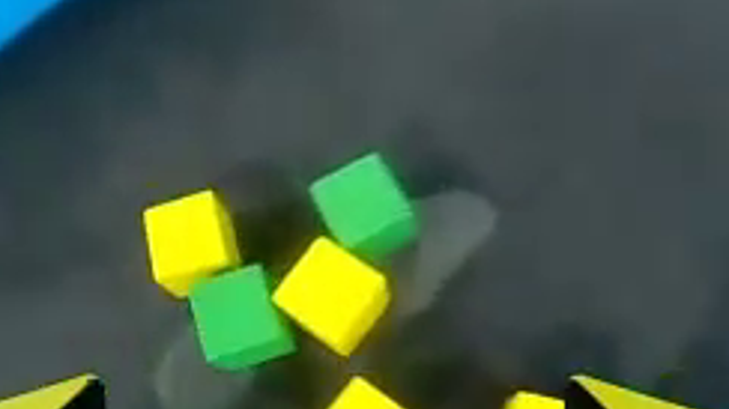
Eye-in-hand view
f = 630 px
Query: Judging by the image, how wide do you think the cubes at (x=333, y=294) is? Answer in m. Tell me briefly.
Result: From the image, the width of the cubes at (x=333, y=294) is estimated at 0.036 metres.
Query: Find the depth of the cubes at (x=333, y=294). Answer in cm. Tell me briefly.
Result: The estimated depth of the cubes at (x=333, y=294) from the camera is 22.2 centimetres.
